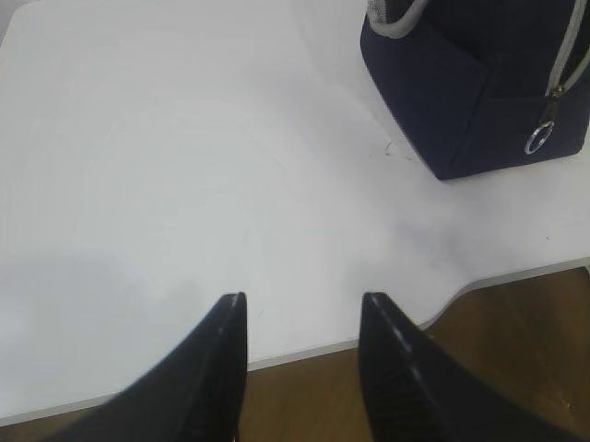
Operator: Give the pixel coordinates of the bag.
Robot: x=479, y=83
